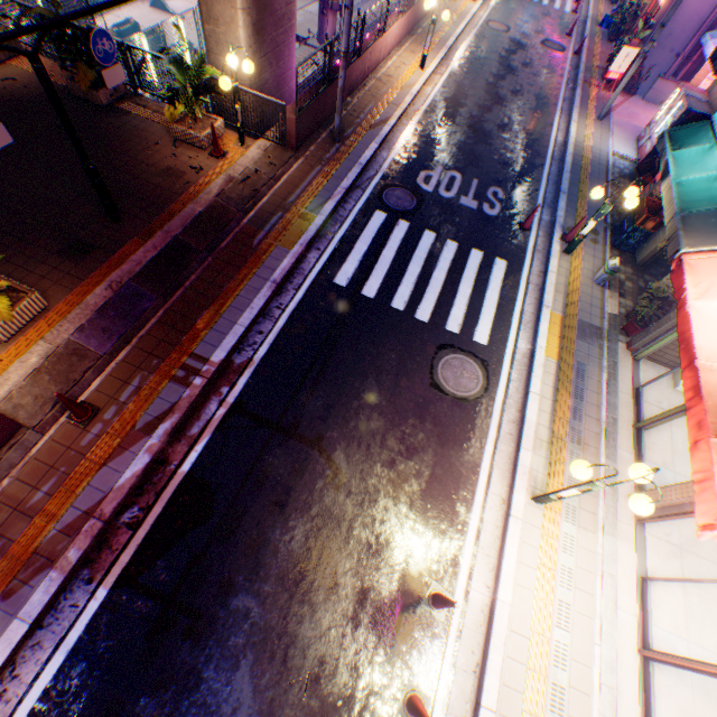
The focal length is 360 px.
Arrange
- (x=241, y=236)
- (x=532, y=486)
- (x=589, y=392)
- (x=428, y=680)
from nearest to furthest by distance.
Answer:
(x=428, y=680) → (x=532, y=486) → (x=589, y=392) → (x=241, y=236)

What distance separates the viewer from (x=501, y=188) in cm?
1213

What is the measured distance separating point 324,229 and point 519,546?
858 cm

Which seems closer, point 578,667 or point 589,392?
point 578,667

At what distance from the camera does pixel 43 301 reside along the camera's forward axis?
268 inches

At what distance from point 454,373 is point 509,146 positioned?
34.9 feet

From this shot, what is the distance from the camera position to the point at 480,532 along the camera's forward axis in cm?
654

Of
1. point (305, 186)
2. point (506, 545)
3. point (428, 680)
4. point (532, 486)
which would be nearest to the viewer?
point (428, 680)

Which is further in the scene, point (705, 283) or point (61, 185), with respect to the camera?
point (61, 185)

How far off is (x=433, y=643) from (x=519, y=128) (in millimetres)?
17195

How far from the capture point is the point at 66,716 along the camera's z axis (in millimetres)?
4641

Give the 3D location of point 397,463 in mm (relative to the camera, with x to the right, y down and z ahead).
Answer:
(748, 2028, 6941)

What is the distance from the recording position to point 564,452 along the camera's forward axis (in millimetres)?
7355

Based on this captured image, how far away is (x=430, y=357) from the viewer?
827cm

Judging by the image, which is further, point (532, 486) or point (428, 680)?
point (532, 486)

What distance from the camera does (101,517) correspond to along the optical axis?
220 inches

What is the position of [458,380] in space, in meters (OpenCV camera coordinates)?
(2.26, 0.49, 8.09)

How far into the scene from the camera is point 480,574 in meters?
6.19

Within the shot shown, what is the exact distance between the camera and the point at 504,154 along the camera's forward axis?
1329 centimetres

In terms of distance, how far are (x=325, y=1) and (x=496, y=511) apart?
64.2 ft

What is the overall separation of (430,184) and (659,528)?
10.7m

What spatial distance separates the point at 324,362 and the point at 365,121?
9.66m

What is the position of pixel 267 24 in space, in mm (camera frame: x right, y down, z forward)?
(-2513, -9204, 9867)
